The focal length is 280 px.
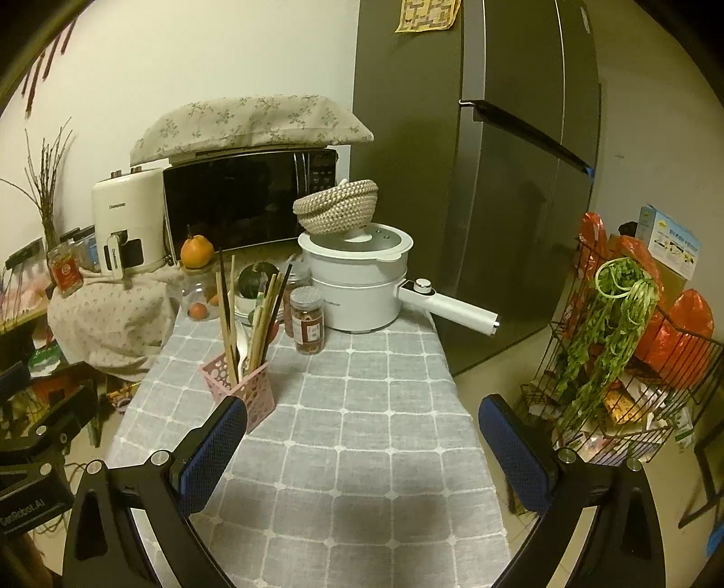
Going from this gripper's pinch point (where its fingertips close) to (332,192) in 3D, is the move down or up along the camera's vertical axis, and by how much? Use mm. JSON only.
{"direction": "up", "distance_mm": 260}

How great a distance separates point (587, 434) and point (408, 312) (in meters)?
0.468

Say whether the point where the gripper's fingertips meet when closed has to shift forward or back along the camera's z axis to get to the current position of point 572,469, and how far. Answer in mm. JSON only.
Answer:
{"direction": "back", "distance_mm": 73}

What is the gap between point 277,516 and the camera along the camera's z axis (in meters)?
0.262

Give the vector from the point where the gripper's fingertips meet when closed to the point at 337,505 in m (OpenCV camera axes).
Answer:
(-0.033, 0.192, 0.154)

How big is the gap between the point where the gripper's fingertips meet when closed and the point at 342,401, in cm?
31.8

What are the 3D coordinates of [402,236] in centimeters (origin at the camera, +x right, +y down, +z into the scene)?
(8.1, -17.2, 56.8)

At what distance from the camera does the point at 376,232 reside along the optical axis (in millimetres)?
584

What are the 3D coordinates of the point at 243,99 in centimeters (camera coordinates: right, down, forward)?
(-27.0, -49.2, 43.8)

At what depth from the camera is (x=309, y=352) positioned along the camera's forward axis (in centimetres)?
51.2

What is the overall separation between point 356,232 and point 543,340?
1.075m

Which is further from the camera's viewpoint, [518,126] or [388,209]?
[388,209]

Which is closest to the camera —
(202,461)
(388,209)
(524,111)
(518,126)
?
(202,461)

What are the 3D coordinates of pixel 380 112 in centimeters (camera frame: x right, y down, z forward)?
(5.3, -64.7, 70.1)

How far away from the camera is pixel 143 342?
61.2cm

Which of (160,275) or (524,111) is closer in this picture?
(524,111)

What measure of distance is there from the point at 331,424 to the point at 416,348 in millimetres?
237

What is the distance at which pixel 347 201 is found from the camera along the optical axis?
47.2cm

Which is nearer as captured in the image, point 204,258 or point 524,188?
point 204,258

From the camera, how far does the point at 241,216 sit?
604mm

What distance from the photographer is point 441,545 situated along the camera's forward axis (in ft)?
0.765

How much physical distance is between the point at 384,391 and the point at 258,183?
54.6 centimetres

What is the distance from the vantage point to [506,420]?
0.084m

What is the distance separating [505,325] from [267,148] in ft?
3.004

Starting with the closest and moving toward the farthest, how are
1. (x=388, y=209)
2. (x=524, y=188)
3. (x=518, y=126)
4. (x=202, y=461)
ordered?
1. (x=202, y=461)
2. (x=518, y=126)
3. (x=524, y=188)
4. (x=388, y=209)

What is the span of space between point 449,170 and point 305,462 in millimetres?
634

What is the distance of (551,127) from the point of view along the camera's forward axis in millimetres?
515
